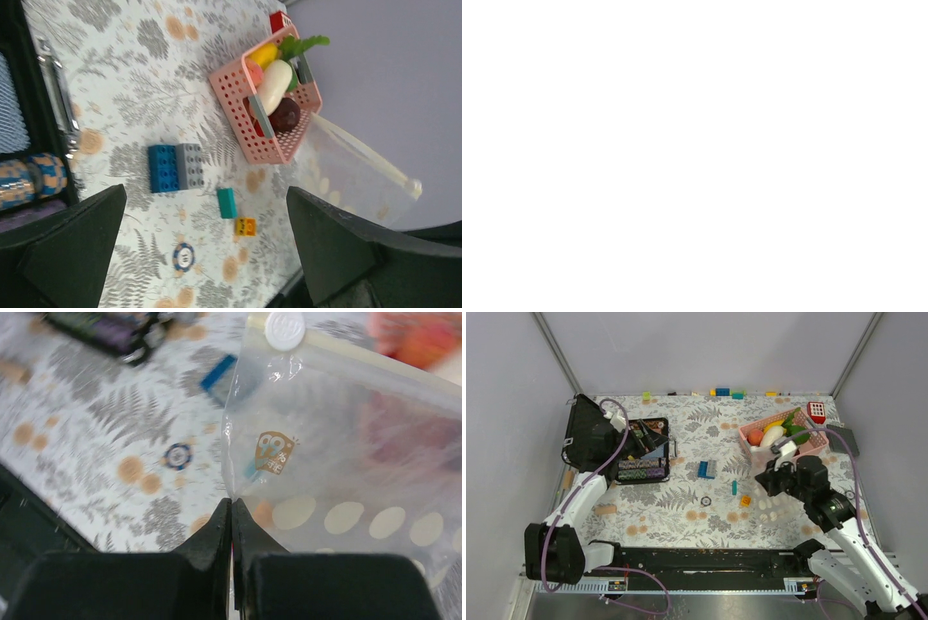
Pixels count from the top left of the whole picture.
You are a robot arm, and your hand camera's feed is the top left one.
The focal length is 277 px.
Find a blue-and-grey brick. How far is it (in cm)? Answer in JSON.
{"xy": [176, 168], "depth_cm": 38.1}
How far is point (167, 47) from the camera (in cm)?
43.2
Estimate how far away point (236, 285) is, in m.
0.473
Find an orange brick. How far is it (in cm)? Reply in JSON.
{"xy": [245, 225], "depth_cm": 48.3}
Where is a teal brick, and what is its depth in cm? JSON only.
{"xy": [228, 202], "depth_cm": 45.8}
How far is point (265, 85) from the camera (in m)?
0.520
